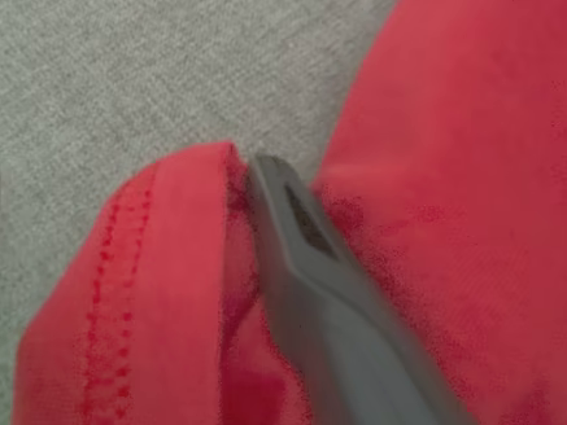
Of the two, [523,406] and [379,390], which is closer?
[379,390]

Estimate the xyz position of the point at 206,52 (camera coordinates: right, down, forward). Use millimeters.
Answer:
(-16, -35, 137)

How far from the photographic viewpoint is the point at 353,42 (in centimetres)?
14.2

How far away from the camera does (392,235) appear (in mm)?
105

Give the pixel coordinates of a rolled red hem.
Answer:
(127, 314)

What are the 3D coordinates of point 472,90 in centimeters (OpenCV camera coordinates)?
(3.3, -2.2, 12.2)

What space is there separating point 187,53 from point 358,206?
55mm

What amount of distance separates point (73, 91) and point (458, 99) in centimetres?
7.6

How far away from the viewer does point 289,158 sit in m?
0.126

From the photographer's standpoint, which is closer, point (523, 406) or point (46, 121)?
point (523, 406)

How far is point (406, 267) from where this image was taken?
0.103 m

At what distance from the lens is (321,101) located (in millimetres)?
134

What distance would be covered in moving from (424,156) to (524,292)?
26 mm

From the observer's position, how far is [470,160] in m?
0.116

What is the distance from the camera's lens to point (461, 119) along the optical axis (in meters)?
0.118

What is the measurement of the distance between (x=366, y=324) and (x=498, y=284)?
3.5 centimetres

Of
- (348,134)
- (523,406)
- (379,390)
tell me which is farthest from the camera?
(348,134)

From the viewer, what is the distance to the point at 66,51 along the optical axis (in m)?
0.135
